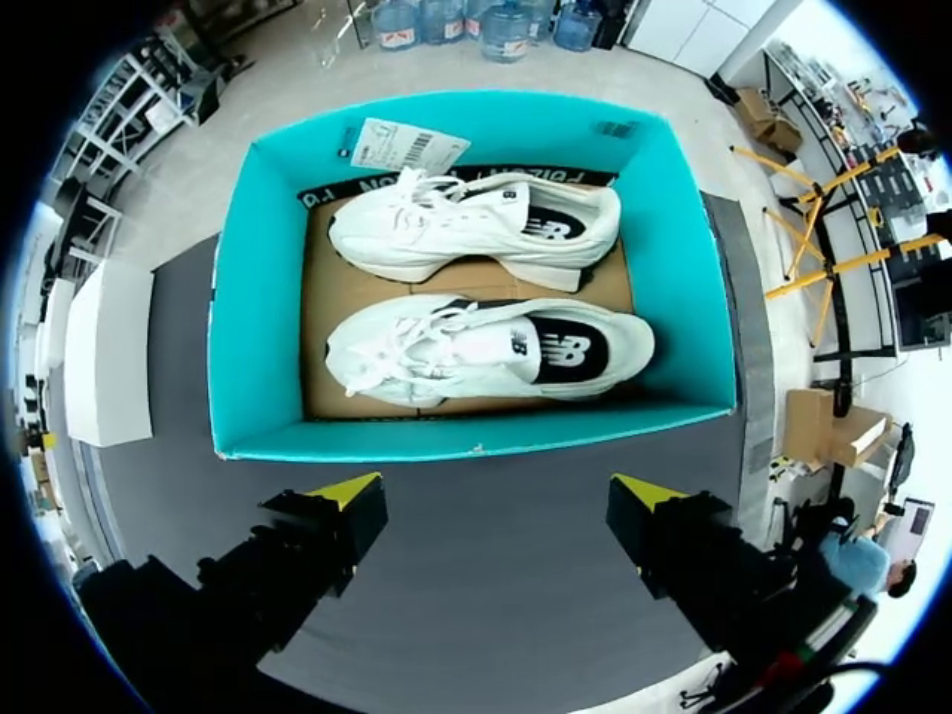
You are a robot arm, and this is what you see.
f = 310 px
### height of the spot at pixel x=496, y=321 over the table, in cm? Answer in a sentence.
It's 8.6 cm up.

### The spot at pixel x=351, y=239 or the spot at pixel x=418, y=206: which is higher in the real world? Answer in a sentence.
It's the spot at pixel x=418, y=206.

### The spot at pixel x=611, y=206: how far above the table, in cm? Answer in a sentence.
It's 12.3 cm up.

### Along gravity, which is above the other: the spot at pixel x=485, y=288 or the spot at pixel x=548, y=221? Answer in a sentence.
It's the spot at pixel x=548, y=221.

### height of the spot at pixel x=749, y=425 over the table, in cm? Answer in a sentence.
It's 0.0 cm up.

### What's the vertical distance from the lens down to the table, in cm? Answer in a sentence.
It's 33.2 cm up.

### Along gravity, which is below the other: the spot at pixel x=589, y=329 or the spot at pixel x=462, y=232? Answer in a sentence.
It's the spot at pixel x=589, y=329.

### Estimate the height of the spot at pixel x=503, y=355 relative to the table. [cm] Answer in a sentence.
Its height is 9.1 cm.

